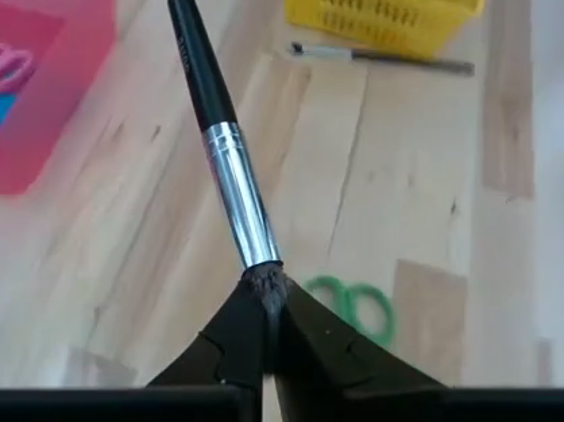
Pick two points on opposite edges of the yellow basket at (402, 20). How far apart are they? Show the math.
Real size ≈ 14.1 cm
Opposite edges: (288, 17), (474, 17)
Size in pixels = 474 − 288 = 186 px
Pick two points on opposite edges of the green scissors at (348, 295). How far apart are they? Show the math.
Real size ≈ 5.3 cm
Opposite edges: (321, 276), (395, 329)
Size in pixels = √((395 − 321)² + (329 − 276)²) = 91 px
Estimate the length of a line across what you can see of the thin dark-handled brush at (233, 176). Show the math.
Real size ≈ 1.0 cm
Opposite edges: (215, 181), (252, 171)
Size in pixels = √((252 − 215)² + (181 − 171)²) = 38 px
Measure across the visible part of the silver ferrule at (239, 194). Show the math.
Real size ≈ 1.0 cm
Opposite edges: (222, 200), (258, 189)
Size in pixels = √((258 − 222)² + (200 − 189)²) = 38 px
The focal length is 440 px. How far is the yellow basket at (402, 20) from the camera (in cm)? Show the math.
Depth = focal length × real size ÷ size in pixels = 440 × 14.1 ÷ 186 = 33.4 cm
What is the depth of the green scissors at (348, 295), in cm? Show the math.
Depth = focal length × real size ÷ size in pixels = 440 × 5.3 ÷ 91 = 25.6 cm
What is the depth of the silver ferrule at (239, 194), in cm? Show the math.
Depth = focal length × real size ÷ size in pixels = 440 × 1.0 ÷ 38 = 11.6 cm
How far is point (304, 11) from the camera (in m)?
0.356
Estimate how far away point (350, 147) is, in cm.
32.1
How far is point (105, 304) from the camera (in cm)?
26.0
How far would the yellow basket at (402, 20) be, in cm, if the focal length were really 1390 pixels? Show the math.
Depth = focal length × real size ÷ size in pixels = 1390 × 14.1 ÷ 186 = 105.4 cm
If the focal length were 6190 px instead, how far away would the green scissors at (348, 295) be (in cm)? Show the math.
Depth = focal length × real size ÷ size in pixels = 6190 × 5.3 ÷ 91 = 360.5 cm
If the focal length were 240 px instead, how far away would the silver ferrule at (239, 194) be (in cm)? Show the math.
Depth = focal length × real size ÷ size in pixels = 240 × 1.0 ÷ 38 = 6.3 cm
